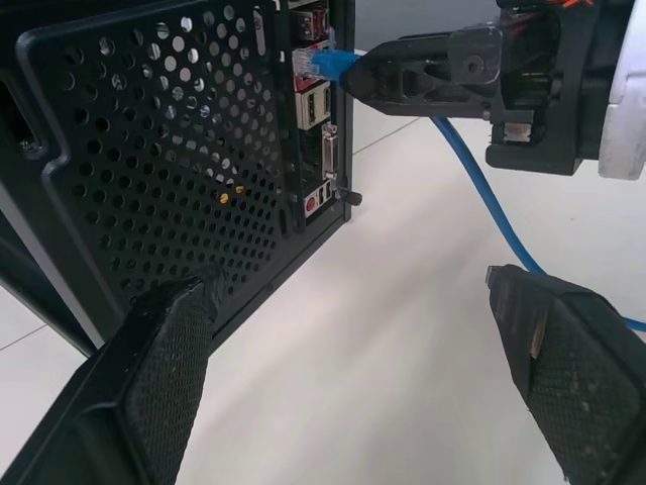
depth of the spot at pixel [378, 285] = 263 mm
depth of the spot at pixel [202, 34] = 155 mm
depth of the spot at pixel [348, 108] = 256 mm
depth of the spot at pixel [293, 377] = 212 mm
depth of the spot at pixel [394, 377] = 208 mm
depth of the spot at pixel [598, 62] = 107 mm
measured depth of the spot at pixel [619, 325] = 65 mm
